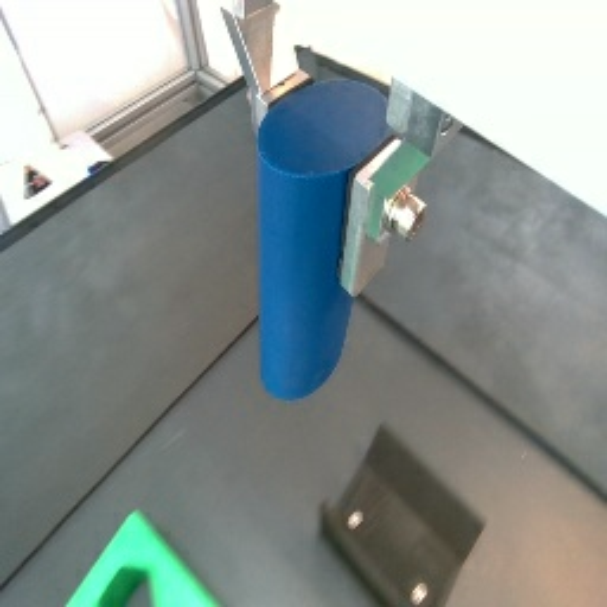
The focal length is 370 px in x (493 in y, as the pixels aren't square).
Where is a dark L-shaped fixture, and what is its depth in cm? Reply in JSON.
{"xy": [399, 529], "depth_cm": 37.9}
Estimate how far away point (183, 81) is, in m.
0.932
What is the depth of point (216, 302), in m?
0.492
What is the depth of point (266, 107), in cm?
13.0
